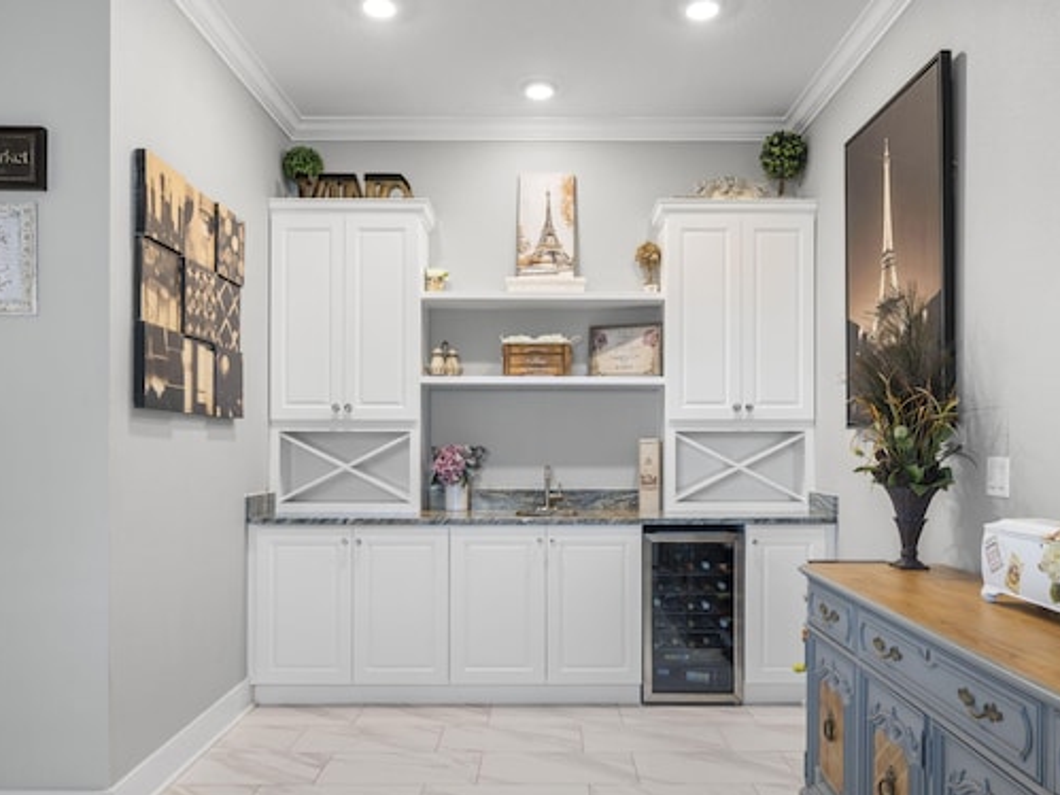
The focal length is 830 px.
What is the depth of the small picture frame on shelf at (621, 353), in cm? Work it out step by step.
Endpoints: (588, 350), (662, 350)
Physical size ~ 38.8 cm
Size in pixels = 662 - 588 = 74 px
Depth = focal length * physical size / size in pixels = 830 * 38.8 / 74 = 435.2 cm
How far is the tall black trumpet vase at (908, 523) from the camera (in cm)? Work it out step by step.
Endpoints: (911, 487), (903, 570)
Physical size ~ 25.1 cm
Size in pixels = sqrt((911 - 903)**2 + (570 - 487)**2) = 83 px
Depth = focal length * physical size / size in pixels = 830 * 25.1 / 83 = 251.0 cm
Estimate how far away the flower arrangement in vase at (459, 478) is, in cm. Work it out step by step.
Endpoints: (459, 444), (459, 513)
Physical size ~ 35.9 cm
Size in pixels = 513 - 444 = 69 px
Depth = focal length * physical size / size in pixels = 830 * 35.9 / 69 = 431.8 cm
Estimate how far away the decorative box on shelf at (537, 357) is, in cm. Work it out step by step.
Endpoints: (501, 354), (572, 354)
Physical size ~ 36.3 cm
Size in pixels = 572 - 501 = 71 px
Depth = focal length * physical size / size in pixels = 830 * 36.3 / 71 = 424.4 cm
